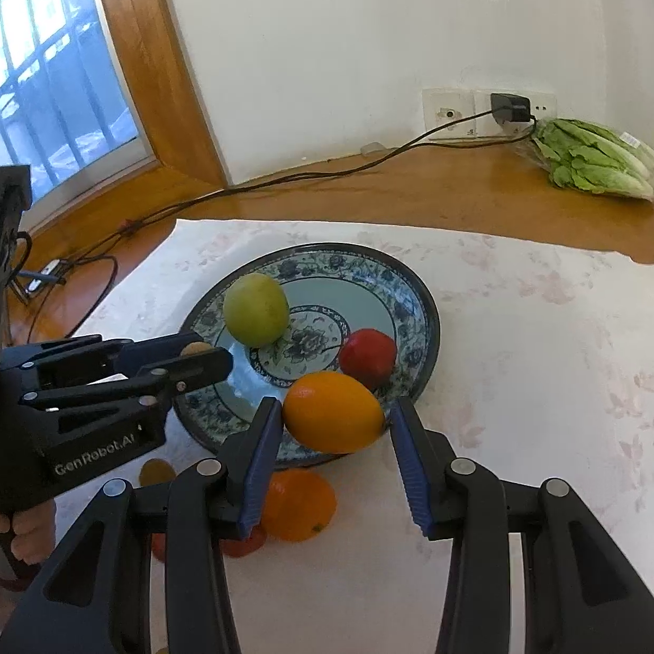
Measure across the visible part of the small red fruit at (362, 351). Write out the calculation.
Actual size ≈ 2.8 cm
Edges: (345, 341), (392, 371)
Size in the image = √((392 − 345)² + (371 − 341)²) = 56 px
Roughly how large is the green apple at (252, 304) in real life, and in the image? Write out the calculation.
Actual size ≈ 4.5 cm
Edges: (241, 277), (269, 343)
Size in the image = √((269 − 241)² + (343 − 277)²) = 72 px
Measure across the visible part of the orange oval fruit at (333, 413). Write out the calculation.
Actual size ≈ 3.0 cm
Edges: (333, 372), (333, 453)
Size in the image = 453 − 372 = 81 px
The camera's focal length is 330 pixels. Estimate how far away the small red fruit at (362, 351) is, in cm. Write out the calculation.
Distance = focal length × actual size / size in the image = 330 × 2.8 / 56 = 16.5 cm
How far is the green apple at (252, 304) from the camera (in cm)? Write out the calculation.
Distance = focal length × actual size / size in the image = 330 × 4.5 / 72 = 20.6 cm
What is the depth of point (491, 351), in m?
0.182
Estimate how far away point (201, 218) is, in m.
0.421
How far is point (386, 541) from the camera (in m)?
0.124
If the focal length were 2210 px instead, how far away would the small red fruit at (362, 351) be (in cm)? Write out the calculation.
Distance = focal length × actual size / size in the image = 2210 × 2.8 / 56 = 110.5 cm
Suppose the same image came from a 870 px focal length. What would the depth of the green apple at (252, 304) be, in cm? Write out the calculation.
Distance = focal length × actual size / size in the image = 870 × 4.5 / 72 = 54.4 cm
